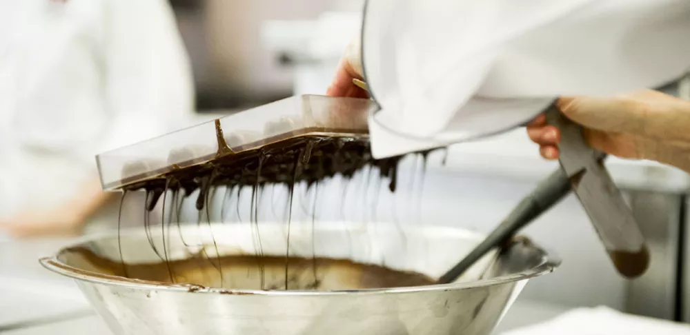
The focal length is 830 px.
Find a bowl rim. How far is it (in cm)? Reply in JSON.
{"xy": [150, 285], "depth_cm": 59.2}
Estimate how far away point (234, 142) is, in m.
0.633
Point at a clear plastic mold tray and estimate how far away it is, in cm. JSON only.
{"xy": [234, 136], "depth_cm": 63.2}
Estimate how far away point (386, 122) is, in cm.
57.1
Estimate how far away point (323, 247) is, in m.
0.872
